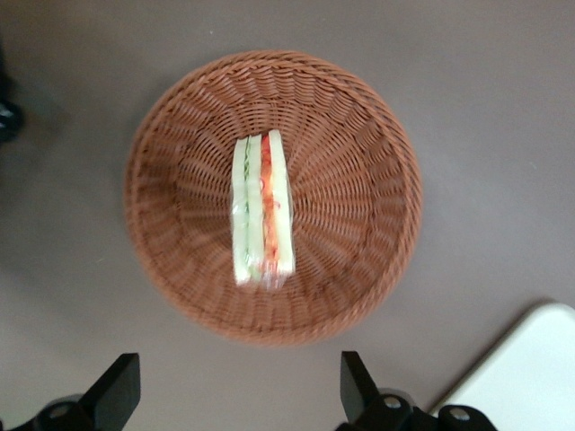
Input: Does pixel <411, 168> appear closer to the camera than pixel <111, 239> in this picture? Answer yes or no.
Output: yes
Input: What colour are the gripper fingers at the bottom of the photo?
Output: The gripper fingers are black.
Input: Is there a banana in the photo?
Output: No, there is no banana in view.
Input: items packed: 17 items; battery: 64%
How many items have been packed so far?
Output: 17 items
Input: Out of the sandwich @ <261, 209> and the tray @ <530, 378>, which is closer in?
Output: the sandwich
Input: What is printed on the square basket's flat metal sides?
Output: The basket is actually round and woven rather than square and metal, and nothing is printed on it.
